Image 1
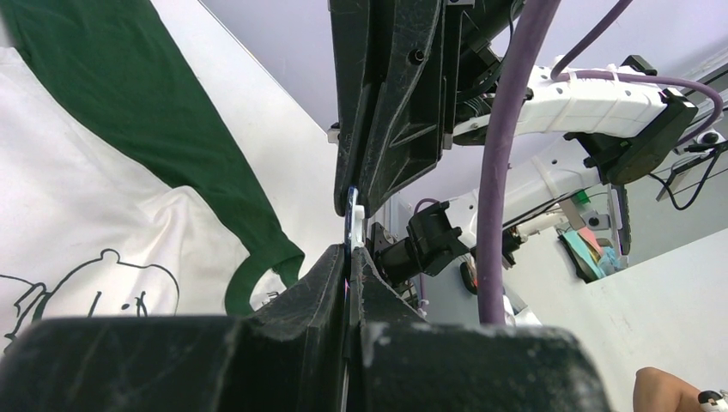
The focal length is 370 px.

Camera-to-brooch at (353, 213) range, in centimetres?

15.4 centimetres

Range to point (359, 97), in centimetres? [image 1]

17.9 centimetres

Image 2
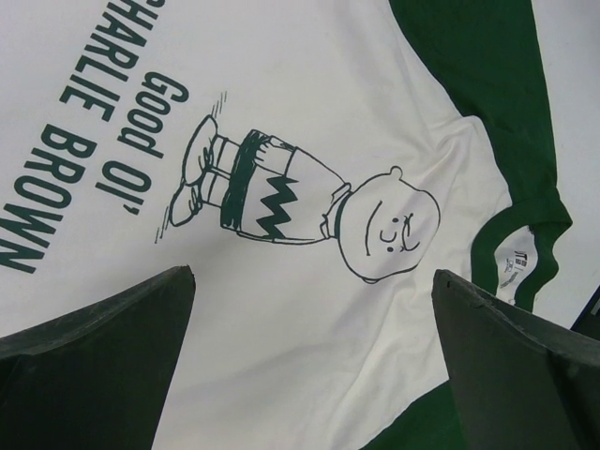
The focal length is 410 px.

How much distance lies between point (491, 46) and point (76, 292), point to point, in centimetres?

42.6 centimetres

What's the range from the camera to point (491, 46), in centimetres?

40.0 centimetres

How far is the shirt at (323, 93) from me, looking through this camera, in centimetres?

33.1 centimetres

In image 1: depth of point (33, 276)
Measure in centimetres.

23.9 centimetres

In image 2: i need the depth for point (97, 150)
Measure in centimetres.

26.9 centimetres

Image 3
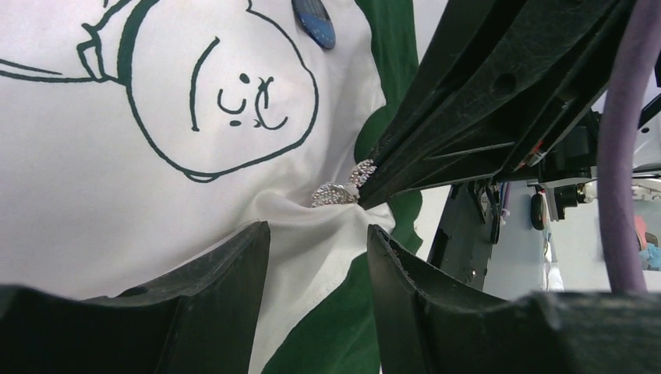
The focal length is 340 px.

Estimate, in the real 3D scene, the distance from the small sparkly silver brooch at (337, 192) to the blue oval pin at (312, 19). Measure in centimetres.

10.9 centimetres

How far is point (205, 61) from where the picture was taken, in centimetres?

15.2 centimetres

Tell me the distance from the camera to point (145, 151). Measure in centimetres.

12.9 centimetres

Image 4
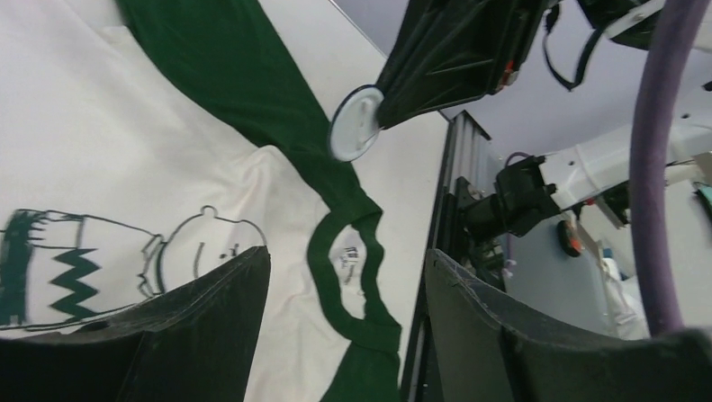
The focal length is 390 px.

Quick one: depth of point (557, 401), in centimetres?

5.3 centimetres

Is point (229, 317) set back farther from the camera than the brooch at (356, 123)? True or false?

false

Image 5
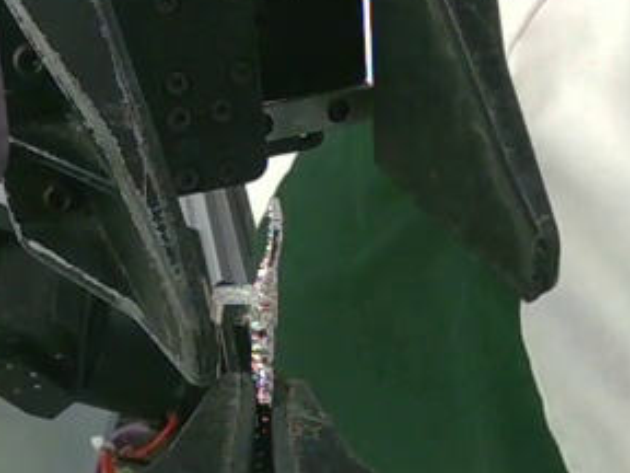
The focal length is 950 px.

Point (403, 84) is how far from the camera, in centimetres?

20.2 centimetres

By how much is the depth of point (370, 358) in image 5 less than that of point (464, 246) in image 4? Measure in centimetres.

17.4 centimetres

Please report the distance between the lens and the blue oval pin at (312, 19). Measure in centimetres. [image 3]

20.8 centimetres

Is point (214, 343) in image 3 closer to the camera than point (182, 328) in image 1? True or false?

false

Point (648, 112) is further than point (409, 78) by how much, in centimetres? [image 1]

20.2 centimetres

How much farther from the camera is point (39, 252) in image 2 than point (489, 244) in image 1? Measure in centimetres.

14.9 centimetres

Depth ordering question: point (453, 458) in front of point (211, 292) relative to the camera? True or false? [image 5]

false

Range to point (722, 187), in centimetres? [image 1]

216.7 centimetres

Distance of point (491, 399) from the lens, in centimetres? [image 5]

34.0 centimetres

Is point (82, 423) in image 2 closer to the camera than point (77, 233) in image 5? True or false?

true

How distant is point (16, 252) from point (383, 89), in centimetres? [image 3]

24.6 centimetres

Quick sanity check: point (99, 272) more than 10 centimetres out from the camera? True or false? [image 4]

true

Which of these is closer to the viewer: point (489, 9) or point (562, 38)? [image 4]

point (489, 9)

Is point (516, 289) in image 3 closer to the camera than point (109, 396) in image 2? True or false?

false

